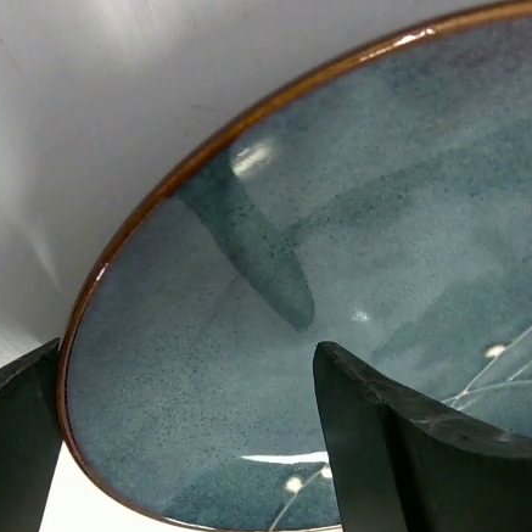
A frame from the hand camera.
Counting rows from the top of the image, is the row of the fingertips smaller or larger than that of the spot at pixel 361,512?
Smaller
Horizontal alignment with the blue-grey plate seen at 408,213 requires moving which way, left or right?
Right
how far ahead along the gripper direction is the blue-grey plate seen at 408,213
Approximately 2cm
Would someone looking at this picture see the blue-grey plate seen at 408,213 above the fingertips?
Yes
